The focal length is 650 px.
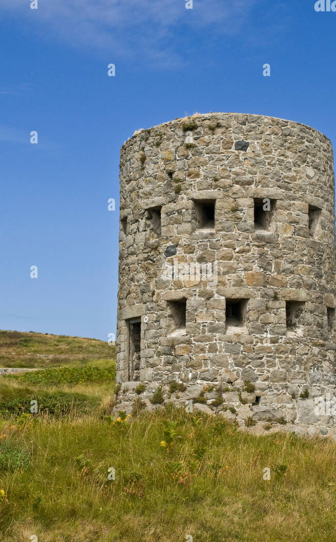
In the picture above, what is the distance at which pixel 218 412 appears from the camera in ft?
44.8

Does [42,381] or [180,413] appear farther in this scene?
[42,381]

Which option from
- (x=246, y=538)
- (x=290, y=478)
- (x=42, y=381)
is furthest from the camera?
(x=42, y=381)

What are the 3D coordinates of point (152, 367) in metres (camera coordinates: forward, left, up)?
(14.76, 0.36, -2.19)

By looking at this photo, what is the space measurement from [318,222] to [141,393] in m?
5.82

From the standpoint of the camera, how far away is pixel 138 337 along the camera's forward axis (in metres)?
16.2

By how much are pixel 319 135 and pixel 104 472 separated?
33.3 ft

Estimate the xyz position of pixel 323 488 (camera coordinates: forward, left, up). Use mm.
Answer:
(9828, -2381, -3328)

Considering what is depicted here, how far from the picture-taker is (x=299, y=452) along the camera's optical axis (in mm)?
11737

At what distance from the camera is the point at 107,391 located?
2334 centimetres

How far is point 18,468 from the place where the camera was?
9409mm

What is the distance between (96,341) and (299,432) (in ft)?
146

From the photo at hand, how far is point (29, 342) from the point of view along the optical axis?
52929mm

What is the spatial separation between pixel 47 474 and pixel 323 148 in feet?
34.7

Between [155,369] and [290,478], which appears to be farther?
[155,369]

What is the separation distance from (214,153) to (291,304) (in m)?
3.85

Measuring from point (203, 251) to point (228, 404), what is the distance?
11.0 feet

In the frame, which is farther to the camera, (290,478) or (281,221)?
(281,221)

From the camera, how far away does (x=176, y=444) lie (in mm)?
11267

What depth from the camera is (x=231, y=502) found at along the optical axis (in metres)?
8.74

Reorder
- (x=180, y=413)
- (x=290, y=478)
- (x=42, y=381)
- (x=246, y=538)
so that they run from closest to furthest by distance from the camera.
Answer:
(x=246, y=538), (x=290, y=478), (x=180, y=413), (x=42, y=381)

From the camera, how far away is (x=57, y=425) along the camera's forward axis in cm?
1238

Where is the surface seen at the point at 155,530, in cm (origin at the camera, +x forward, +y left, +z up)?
(769, 15, -310)
